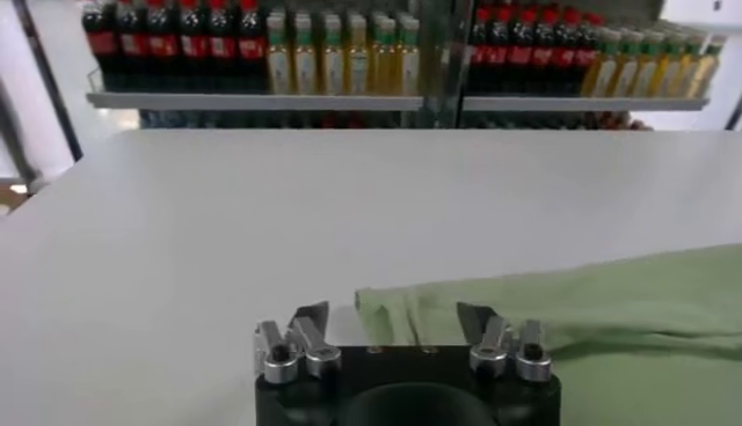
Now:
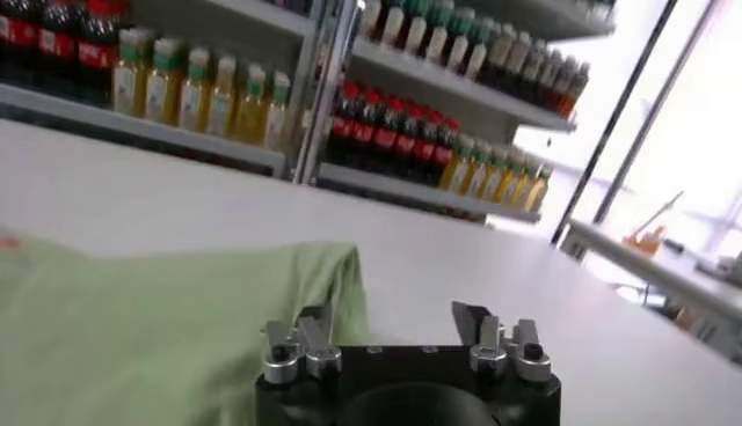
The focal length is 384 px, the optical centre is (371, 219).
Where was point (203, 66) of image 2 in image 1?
[338, 30]
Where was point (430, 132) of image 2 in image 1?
[569, 35]
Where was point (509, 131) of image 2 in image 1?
[655, 3]
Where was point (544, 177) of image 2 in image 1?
[713, 52]
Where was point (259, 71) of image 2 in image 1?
[387, 19]
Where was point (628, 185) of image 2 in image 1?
out of view
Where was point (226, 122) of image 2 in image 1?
[366, 78]
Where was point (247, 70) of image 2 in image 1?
[376, 21]
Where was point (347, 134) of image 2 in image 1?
[480, 61]
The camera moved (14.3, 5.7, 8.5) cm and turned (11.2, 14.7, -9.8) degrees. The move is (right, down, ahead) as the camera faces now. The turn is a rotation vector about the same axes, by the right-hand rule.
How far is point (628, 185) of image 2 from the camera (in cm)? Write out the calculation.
Same point in image 1: out of view, so can't triangulate
Depth ≈ 256.0 cm
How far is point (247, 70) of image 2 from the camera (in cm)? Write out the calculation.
Same point in image 1: (376, 21)
Lens distortion: small
Without the rotation = (376, 21) rotated by (-11.2, -14.7, 9.8) degrees = (305, 101)
Disparity in x = 305 - 247 = 58 px
Pixels from centre = 305 - 371 = -66 px
Depth = (focal length × move right - pixels from centre × move ahead) / disparity = (384 × 14.3 - (-66) × 8.5) / 58 = (5491.2 - (-561)) / 58 = 6052.2 / 58 = 104.3 cm
